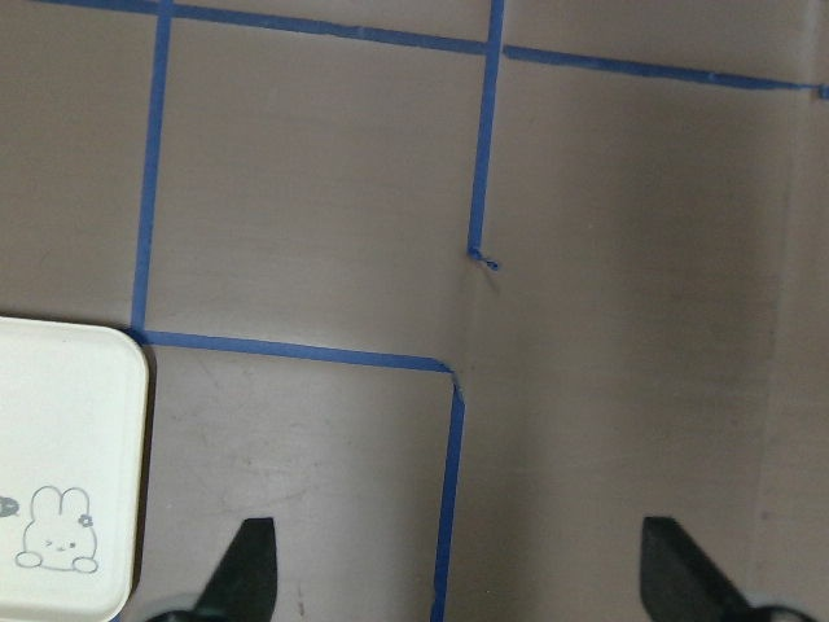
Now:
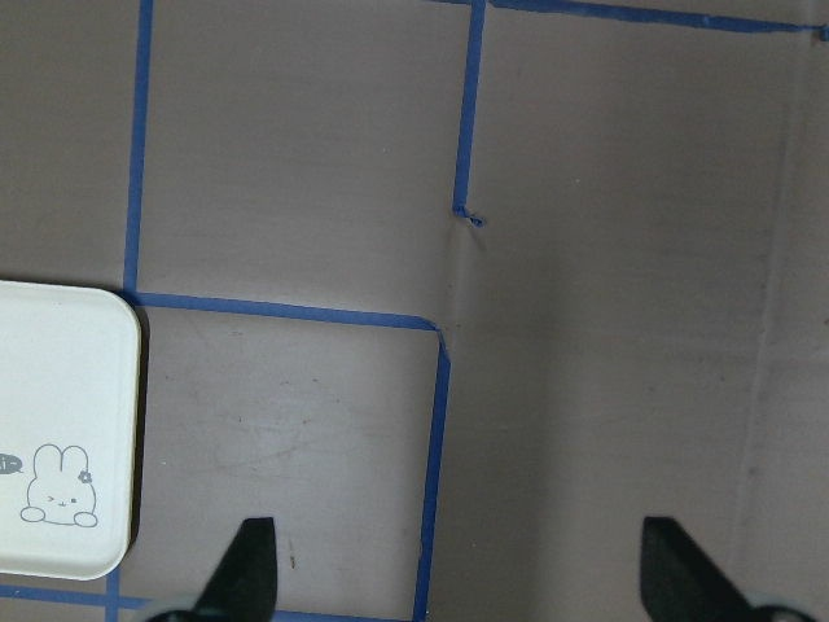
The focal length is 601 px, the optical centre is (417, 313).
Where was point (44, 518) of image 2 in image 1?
[41, 564]
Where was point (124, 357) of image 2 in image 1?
[131, 396]
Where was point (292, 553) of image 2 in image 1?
[301, 600]
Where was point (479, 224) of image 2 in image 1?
[494, 267]
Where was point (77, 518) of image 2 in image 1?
[76, 564]
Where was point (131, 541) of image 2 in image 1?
[133, 587]
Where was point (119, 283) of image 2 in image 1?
[127, 321]
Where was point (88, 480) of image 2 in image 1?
[89, 523]
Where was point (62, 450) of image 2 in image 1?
[62, 492]
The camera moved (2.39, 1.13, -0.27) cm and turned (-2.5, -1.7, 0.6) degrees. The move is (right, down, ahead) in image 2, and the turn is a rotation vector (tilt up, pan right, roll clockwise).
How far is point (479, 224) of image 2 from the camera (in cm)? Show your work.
Same point in image 1: (494, 267)
Lens distortion: small
Corrected for the turn = (494, 267) rotated by (2.5, 1.7, -0.6) degrees = (512, 239)
Shift in x = 512 - 479 = 33 px
Pixels from centre = 512 - 417 = 95 px
Depth = (focal length * move right - pixels from centre * move ahead) / shift = (601 * 2.39 - 95 * (-0.27)) / 33 = (1436.39 - (-25.65)) / 33 = 1462.04 / 33 = 44.3 cm
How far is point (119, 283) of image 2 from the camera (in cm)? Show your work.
Same point in image 1: (127, 321)
Lens distortion: small
Corrected for the turn = (127, 321) rotated by (2.5, 1.7, -0.6) degrees = (149, 298)
Shift in x = 149 - 119 = 30 px
Pixels from centre = 149 - 417 = -268 px
Depth = (focal length * move right - pixels from centre * move ahead) / shift = (601 * 2.39 - (-268) * (-0.27)) / 30 = (1436.39 - 72.36) / 30 = 1364.03 / 30 = 45.5 cm
